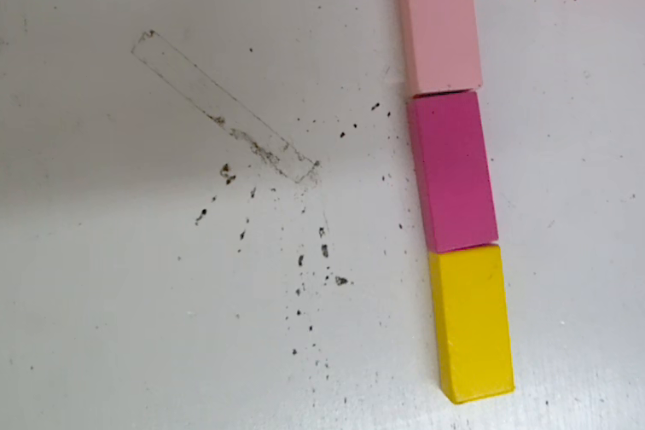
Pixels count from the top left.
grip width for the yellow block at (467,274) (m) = 0.030
